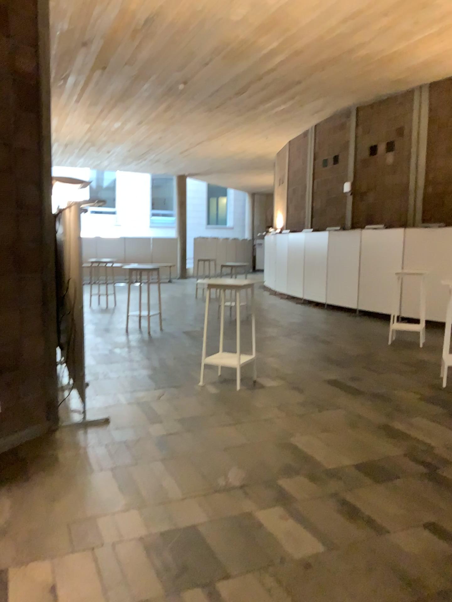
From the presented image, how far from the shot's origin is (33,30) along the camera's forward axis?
3811 millimetres

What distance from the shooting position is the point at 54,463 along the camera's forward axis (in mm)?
3547

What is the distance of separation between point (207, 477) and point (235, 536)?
27.5 inches

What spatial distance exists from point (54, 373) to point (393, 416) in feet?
10.0

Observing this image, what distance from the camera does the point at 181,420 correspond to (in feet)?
14.5

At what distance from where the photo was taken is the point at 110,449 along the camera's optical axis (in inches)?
149

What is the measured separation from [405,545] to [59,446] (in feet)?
8.32

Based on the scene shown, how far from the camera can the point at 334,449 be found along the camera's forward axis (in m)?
3.85

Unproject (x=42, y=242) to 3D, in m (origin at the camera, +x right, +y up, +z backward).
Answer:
(-1.49, 0.43, -4.08)

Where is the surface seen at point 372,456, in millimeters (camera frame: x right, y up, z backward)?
(1093, -1206, -3719)

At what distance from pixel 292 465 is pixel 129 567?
4.80 ft

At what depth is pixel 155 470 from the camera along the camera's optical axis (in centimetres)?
345

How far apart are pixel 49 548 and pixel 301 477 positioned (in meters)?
1.63

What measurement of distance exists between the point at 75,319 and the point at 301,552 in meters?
2.85

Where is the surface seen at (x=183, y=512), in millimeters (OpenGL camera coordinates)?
(-242, -1275, -2916)

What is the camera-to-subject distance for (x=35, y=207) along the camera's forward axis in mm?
3982

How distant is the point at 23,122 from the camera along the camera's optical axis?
385 cm

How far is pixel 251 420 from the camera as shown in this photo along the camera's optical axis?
14.5 feet
